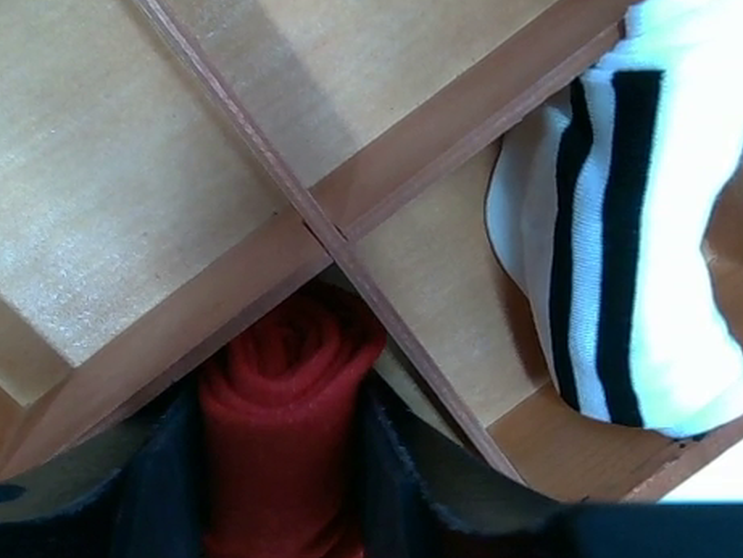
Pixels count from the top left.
how much distance between gripper fingers and the bright red fabric sock
Answer in centimeters.
=> ~3.2 cm
